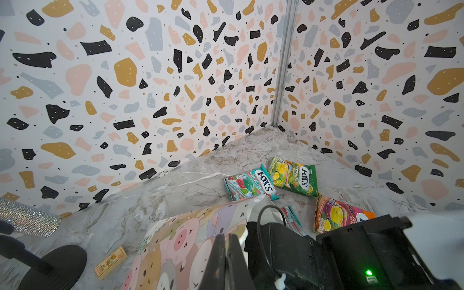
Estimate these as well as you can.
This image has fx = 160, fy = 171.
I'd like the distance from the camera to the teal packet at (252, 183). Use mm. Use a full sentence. The teal packet at (252, 183) lies at roughly 515 mm from the camera.
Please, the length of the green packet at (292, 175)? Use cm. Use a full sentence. Measured along its longest side, the green packet at (292, 175) is about 16.1 cm.
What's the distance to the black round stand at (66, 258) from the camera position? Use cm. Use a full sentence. The camera is separated from the black round stand at (66, 258) by 37.8 cm.
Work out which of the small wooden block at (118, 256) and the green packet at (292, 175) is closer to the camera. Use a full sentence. Of the small wooden block at (118, 256) and the green packet at (292, 175), the one in front from the camera's view is the small wooden block.
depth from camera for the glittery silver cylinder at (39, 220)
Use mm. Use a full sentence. In this image, the depth of the glittery silver cylinder at (39, 220) is roughly 286 mm.
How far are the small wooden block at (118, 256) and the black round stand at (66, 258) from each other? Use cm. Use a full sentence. The segment joining the small wooden block at (118, 256) and the black round stand at (66, 258) has a length of 11.9 cm.
